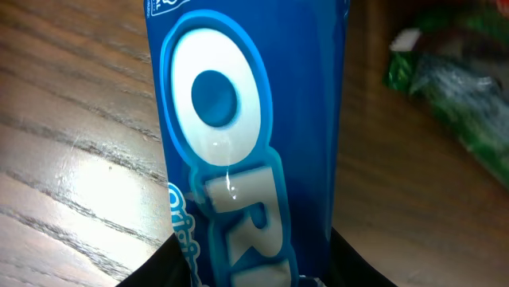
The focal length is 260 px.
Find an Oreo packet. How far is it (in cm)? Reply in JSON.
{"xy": [248, 54], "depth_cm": 5.9}
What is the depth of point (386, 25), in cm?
8.9
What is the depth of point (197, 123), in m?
0.063
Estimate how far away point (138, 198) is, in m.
0.097
